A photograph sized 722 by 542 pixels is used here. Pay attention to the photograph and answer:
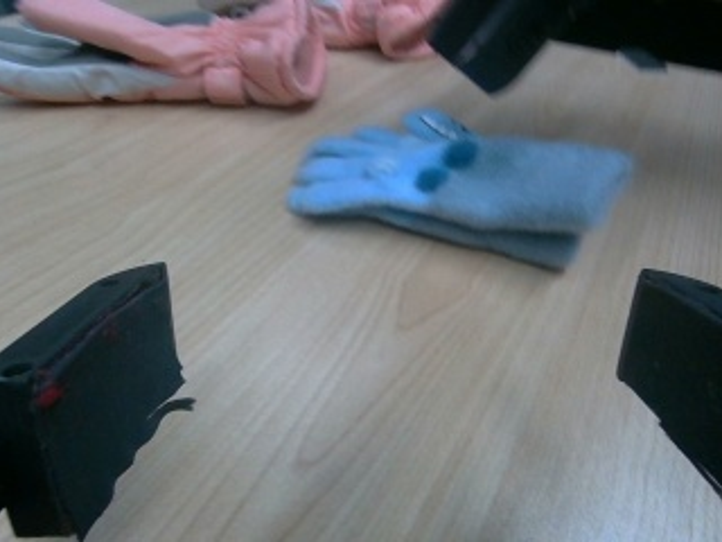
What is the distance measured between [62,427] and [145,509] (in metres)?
0.071

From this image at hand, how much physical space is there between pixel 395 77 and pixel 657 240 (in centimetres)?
21.1

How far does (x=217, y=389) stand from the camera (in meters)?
0.148

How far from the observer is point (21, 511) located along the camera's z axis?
0.062m

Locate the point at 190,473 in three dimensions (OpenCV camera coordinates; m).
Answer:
(-0.045, 0.053, 0.128)

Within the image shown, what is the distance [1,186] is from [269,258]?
0.142m

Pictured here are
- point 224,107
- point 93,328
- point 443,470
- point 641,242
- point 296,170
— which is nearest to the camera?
point 93,328

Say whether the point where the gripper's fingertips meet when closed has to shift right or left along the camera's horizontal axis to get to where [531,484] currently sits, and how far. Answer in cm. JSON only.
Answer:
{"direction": "right", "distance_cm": 3.8}

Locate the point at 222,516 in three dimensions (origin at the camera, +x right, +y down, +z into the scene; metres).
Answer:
(-0.034, 0.061, 0.120)

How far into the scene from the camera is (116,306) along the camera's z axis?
76mm

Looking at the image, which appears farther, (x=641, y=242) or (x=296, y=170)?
(x=296, y=170)

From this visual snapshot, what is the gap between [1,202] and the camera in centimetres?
21.7

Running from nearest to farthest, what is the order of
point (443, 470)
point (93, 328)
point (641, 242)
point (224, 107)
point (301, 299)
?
1. point (93, 328)
2. point (443, 470)
3. point (301, 299)
4. point (641, 242)
5. point (224, 107)

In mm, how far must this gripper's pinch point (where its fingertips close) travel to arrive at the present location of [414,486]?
51

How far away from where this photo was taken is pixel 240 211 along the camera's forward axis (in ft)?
0.720

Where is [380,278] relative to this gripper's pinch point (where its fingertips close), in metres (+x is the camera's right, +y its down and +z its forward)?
(0.000, -0.005, 0.075)

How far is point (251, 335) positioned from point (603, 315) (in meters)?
0.127

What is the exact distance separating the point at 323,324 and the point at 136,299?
0.310 feet

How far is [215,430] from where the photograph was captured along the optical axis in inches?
5.41

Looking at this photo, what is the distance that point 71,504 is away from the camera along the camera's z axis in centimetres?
6.4

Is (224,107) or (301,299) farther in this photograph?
(224,107)

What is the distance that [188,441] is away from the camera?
0.441ft

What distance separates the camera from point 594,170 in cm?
19.0

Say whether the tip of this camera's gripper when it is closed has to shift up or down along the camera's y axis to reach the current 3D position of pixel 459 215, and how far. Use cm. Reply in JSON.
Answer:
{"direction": "up", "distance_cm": 2.9}

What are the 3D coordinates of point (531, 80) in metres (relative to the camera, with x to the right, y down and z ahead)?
(0.125, -0.141, 0.362)

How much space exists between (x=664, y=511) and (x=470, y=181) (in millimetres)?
127

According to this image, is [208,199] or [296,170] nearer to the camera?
[208,199]
